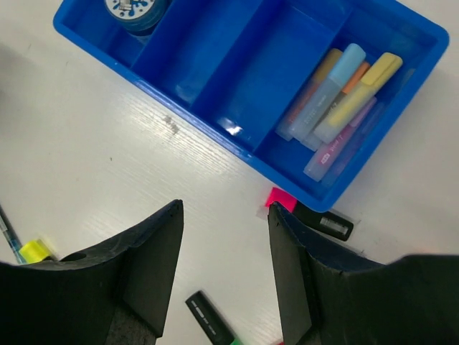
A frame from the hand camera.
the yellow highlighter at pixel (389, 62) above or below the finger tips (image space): above
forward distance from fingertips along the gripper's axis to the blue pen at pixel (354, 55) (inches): 8.1
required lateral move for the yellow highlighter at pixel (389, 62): right
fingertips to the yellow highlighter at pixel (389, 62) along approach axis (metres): 0.194
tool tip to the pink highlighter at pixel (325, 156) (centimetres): 20.7
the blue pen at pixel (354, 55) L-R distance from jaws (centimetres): right: 13.1
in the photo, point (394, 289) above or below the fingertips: below
